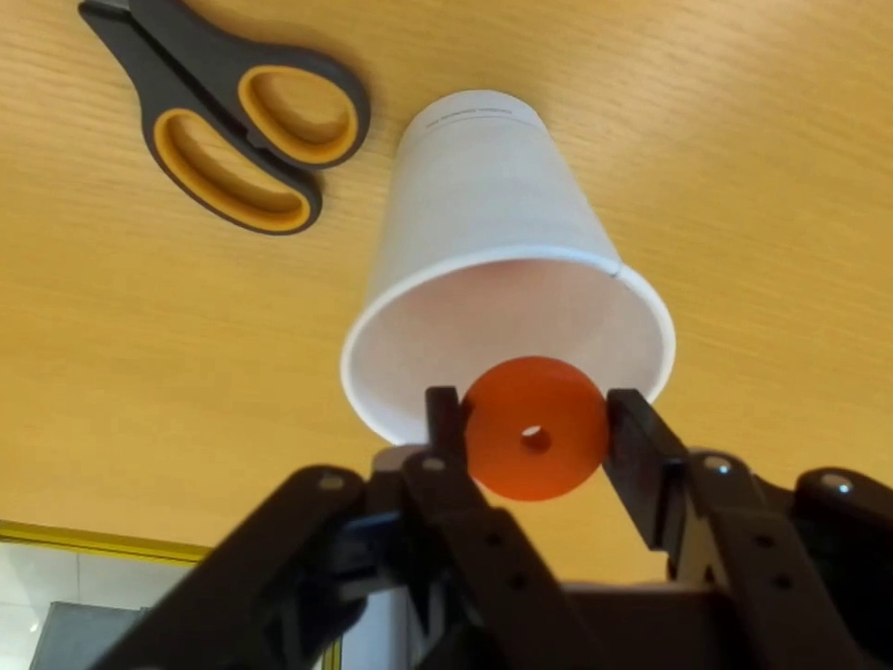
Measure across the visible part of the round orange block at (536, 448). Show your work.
Actual size ≈ 3.7 cm
Edges: (536, 356), (536, 501)
Size in the image = 501 − 356 = 145 px
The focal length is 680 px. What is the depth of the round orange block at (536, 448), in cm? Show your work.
Depth = focal length × actual size ÷ size in the image = 680 × 3.7 ÷ 145 = 17.4 cm
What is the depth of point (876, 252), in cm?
29.2
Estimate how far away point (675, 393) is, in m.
0.357
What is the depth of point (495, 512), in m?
0.104
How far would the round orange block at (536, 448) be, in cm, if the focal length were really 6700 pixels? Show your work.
Depth = focal length × actual size ÷ size in the image = 6700 × 3.7 ÷ 145 = 171.0 cm
